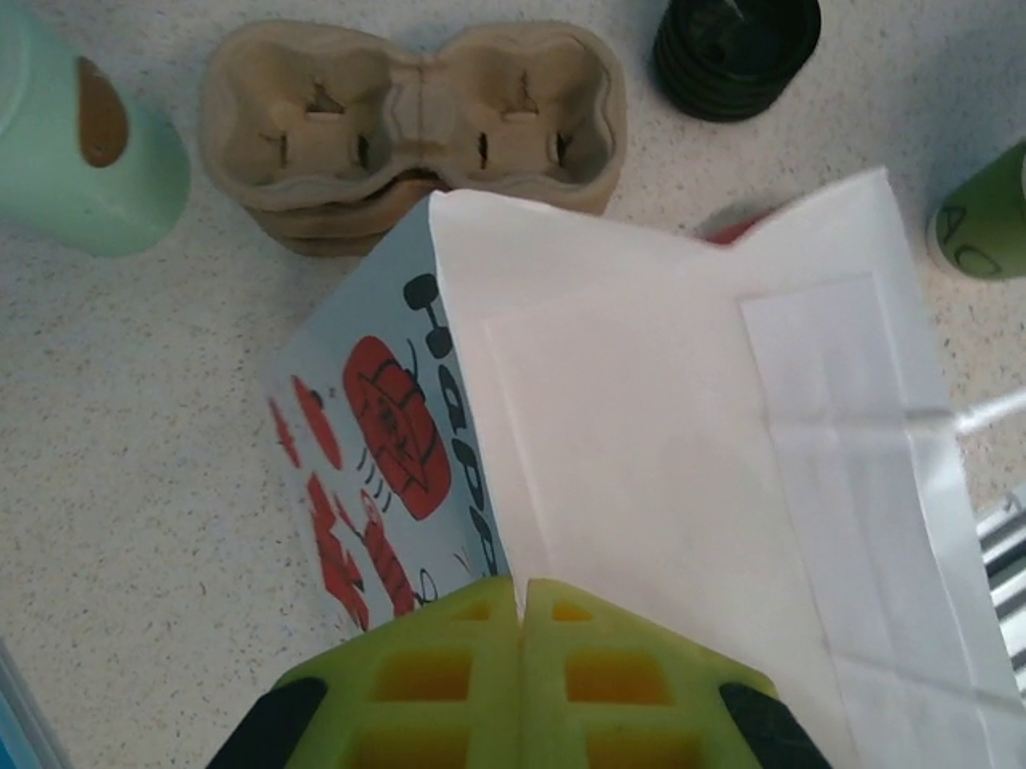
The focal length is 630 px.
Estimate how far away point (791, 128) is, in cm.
41.1
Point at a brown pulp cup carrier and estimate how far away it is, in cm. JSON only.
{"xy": [332, 127], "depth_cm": 35.1}
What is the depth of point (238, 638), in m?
0.400
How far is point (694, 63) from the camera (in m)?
0.359
